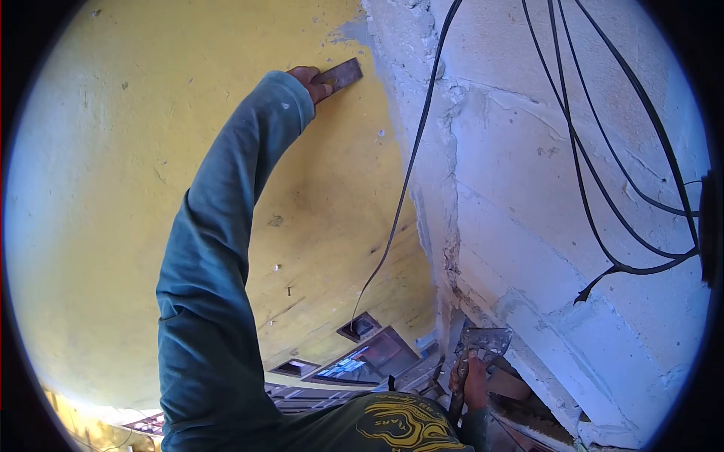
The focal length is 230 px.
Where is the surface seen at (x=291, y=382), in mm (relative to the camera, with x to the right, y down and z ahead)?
(-344, 757, 922)

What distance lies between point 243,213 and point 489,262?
502 millimetres

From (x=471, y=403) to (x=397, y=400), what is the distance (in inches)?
7.05

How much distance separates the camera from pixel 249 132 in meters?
0.20

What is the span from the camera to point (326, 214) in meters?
0.47

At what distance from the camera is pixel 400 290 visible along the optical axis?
0.81m

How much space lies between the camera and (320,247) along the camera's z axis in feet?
1.68

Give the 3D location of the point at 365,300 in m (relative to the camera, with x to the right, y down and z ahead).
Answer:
(0.014, 0.236, 0.731)

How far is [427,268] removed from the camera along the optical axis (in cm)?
81.4

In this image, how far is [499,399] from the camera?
1618 mm

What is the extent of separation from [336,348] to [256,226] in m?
0.70

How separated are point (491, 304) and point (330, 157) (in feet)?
1.95

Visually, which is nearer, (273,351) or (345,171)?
(345,171)

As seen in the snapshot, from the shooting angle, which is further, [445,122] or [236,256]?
[445,122]

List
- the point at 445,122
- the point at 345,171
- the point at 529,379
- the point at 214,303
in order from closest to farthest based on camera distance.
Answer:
the point at 214,303 → the point at 445,122 → the point at 345,171 → the point at 529,379

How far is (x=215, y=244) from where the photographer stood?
0.20 m

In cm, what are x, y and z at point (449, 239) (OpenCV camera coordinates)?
(22.5, 2.7, 56.3)

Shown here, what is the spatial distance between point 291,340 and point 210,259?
1.924 ft

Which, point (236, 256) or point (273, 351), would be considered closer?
point (236, 256)

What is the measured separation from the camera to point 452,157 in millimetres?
356

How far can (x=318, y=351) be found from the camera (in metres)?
0.81

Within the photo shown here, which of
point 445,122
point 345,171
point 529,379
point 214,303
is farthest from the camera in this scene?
point 529,379

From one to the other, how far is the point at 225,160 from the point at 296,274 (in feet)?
1.21
